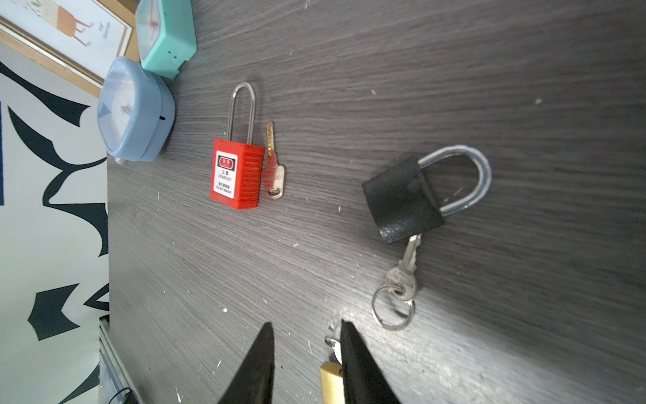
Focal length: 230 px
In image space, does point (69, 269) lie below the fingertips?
no
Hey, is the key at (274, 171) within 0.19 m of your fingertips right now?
yes
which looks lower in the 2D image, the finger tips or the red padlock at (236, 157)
the finger tips
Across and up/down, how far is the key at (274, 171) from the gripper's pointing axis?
left by 0.023 m and up by 0.033 m
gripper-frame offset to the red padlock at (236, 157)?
left by 0.050 m, up by 0.042 m and forward by 0.099 m
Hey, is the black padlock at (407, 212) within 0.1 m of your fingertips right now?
yes
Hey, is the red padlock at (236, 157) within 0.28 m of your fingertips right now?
yes
